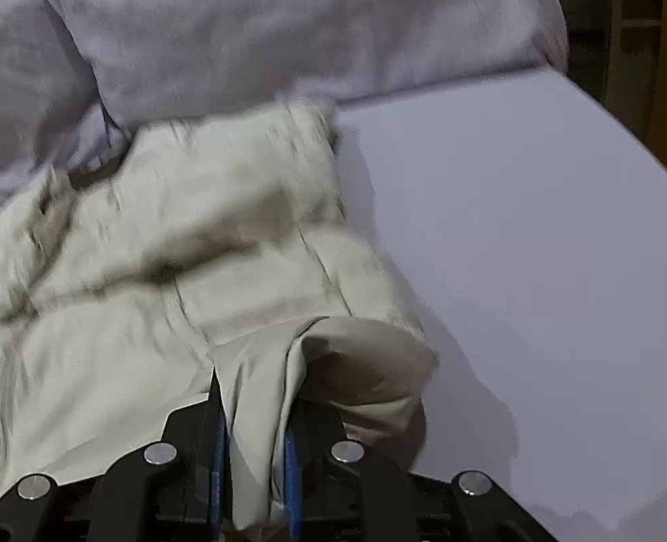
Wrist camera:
From where the picture was taken, the spot at (266,63) is about 37.6 cm away.
From where the picture was taken, the spot at (446,168) is about 32.1 cm away.
From where the picture was taken, the spot at (454,518) is about 6.6 cm away.
From where the picture was taken, the spot at (344,133) is about 38.2 cm away.
